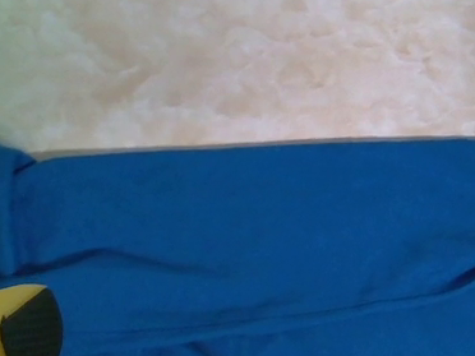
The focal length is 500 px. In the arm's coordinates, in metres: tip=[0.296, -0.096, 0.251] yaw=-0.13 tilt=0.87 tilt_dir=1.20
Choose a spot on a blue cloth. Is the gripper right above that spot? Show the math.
Blue cloth: at (295, 286)
Where the gripper would land: (180, 325)
Error right in the picture ≈ 0.073 m
Error up in the picture ≈ 0.025 m
Picture right, in the arm's axes = (cos(yaw), sin(yaw)) = (cos(-0.13), sin(-0.13)) = (0.992, -0.130)
Picture up, in the arm's axes = (-sin(yaw), cos(yaw)) = (0.130, 0.992)
Move = error right × picture right + error up × picture up = 0.073 × (0.992, -0.130) + 0.025 × (0.130, 0.992) = (0.076, 0.015) m
Target = tip + move = (0.296, -0.096) + (0.076, 0.015) = (0.372, -0.081) m
Distance to move = √(0.076² + 0.015²) = 0.077 m
Lined up (within 0.02 m)? 0.077 ≥ 0.02, so no
